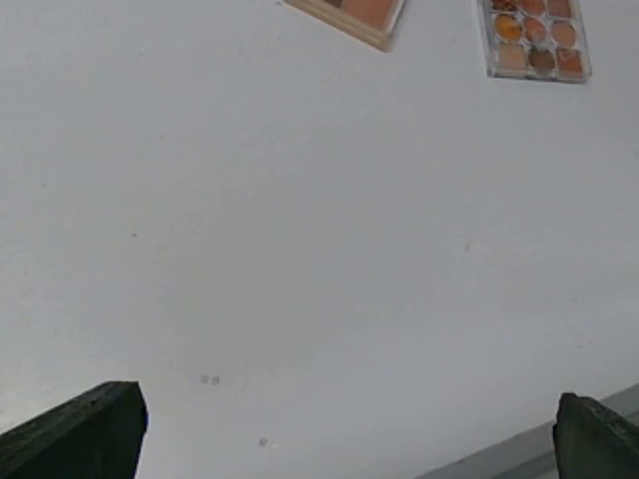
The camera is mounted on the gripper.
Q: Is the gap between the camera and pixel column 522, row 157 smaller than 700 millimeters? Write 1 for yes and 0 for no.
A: 1
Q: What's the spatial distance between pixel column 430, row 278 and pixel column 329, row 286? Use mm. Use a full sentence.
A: Between pixel column 430, row 278 and pixel column 329, row 286, the distance is 59 millimeters.
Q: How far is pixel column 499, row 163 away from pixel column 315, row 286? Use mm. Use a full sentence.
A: The straight-line distance between pixel column 499, row 163 and pixel column 315, row 286 is 142 millimeters.
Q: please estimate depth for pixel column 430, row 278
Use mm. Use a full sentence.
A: The camera is separated from pixel column 430, row 278 by 427 millimeters.
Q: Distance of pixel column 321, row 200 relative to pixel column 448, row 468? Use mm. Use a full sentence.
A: Going straight from pixel column 448, row 468 to pixel column 321, row 200 covers 160 millimeters.
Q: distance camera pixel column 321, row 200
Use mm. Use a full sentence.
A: The distance from the camera to pixel column 321, row 200 is 426 millimeters.
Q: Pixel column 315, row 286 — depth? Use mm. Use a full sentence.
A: The camera sees pixel column 315, row 286 at a depth of 408 millimeters.
